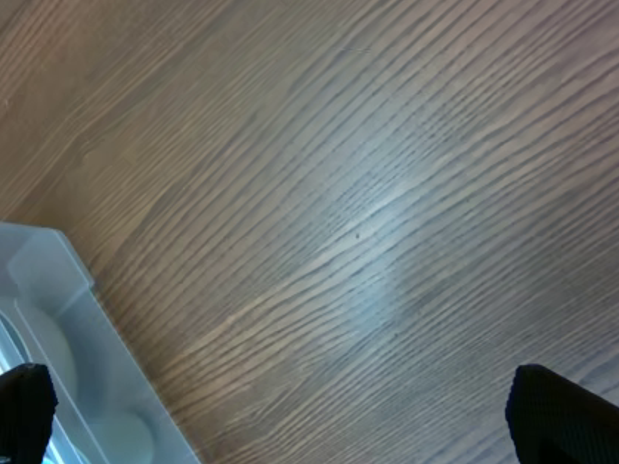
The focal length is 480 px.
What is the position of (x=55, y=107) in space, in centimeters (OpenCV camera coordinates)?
(-24.6, -12.1, 44.1)

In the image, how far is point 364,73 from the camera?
365 mm

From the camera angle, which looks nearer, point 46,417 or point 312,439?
point 46,417

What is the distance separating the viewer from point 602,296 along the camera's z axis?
1.068ft

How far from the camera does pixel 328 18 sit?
0.371 m

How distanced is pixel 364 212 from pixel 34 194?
12.65 inches

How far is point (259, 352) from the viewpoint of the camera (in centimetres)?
38.8

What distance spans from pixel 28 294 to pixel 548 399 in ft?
1.309

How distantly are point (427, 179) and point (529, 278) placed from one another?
96mm

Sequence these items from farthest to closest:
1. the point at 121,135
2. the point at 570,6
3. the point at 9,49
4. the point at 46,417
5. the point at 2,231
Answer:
the point at 9,49 → the point at 121,135 → the point at 2,231 → the point at 570,6 → the point at 46,417

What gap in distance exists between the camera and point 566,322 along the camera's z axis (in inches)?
13.03

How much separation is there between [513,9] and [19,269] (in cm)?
42.3

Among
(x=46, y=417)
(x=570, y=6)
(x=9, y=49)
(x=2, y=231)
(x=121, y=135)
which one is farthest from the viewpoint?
(x=9, y=49)

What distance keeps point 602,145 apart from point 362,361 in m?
0.220

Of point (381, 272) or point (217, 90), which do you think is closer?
point (381, 272)

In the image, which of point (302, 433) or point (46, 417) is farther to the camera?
point (302, 433)

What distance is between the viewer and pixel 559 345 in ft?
1.091

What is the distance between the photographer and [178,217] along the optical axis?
1.334ft

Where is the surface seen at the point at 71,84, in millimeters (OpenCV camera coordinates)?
(-228, -141, 437)

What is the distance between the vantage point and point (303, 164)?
0.377m

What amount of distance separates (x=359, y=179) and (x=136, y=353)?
24.7cm

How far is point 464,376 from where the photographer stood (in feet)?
1.142

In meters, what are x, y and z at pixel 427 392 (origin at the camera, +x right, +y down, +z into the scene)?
(0.084, 0.115, 0.355)
